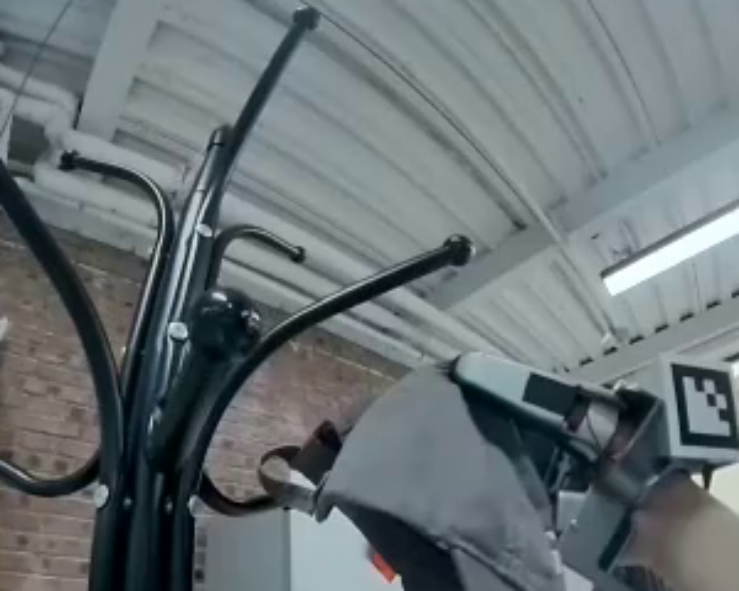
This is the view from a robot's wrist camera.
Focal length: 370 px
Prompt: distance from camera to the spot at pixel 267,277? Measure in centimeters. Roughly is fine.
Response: It's roughly 156 centimeters from the lens.

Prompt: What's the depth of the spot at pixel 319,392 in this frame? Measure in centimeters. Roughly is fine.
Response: 165 centimeters from the camera.

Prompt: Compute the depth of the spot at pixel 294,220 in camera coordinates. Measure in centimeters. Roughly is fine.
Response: The depth is 187 centimeters.

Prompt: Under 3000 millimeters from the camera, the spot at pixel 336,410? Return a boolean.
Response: true

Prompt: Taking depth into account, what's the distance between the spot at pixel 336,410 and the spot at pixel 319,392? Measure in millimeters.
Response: roughly 116 millimeters

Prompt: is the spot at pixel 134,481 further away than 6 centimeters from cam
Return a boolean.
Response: true

